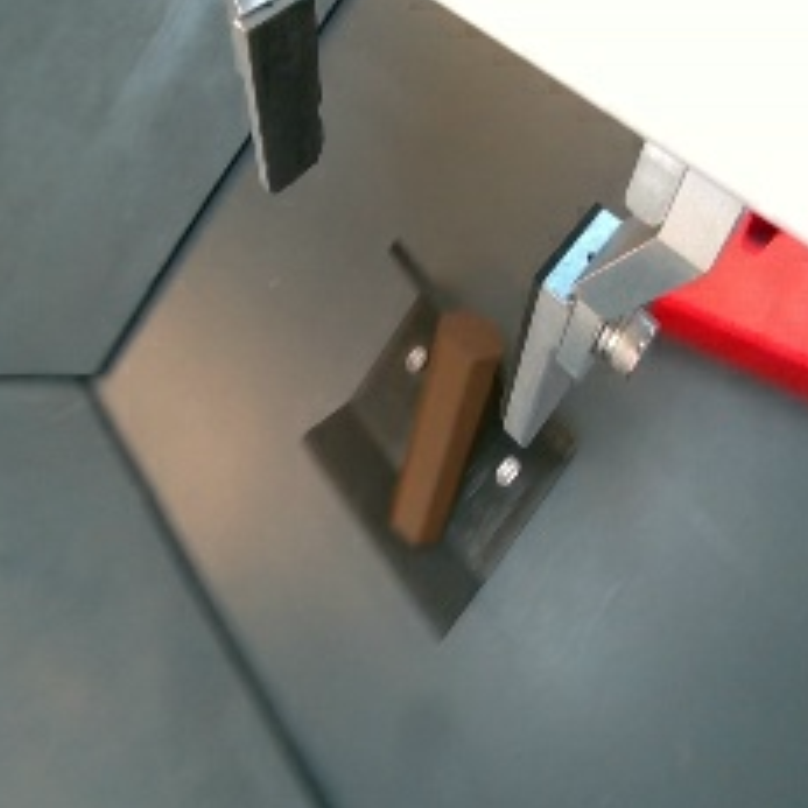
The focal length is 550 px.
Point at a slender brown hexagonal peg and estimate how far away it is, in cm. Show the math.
Location: (466, 351)
Edge pixels: (413, 421), (474, 437)
Size in the image = √((474 - 413)² + (437 - 421)²) = 63 px
Actual size ≈ 3.2 cm
Depth = focal length × actual size / size in the image = 550 × 3.2 / 63 = 27.9 cm
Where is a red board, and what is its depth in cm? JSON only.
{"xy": [760, 306], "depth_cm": 25.1}
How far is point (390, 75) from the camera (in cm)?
38.4
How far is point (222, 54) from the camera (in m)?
0.391
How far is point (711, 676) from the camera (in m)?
0.282
